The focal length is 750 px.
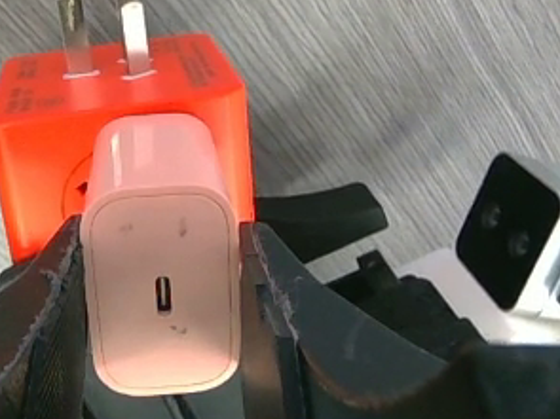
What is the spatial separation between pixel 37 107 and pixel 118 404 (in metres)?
0.077

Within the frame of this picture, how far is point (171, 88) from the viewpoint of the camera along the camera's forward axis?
174mm

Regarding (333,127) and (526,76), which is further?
(526,76)

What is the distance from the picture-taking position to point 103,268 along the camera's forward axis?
5.15 inches

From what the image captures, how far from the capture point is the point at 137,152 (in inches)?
5.60

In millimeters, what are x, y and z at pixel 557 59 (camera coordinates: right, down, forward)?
(117, -64, 327)

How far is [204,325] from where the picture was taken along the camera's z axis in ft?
0.450

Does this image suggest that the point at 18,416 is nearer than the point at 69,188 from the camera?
Yes

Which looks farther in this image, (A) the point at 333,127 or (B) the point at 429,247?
(B) the point at 429,247

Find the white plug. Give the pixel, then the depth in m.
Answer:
[168, 317], 0.136 m

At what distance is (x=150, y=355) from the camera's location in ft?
0.449

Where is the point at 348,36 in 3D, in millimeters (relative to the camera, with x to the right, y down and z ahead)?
(26, -66, 286)

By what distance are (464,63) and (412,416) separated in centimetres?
28.0

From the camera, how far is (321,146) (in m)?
0.302

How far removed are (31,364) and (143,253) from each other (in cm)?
4.7

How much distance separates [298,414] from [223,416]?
116 millimetres

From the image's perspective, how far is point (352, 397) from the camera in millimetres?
67

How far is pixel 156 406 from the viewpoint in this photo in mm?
188
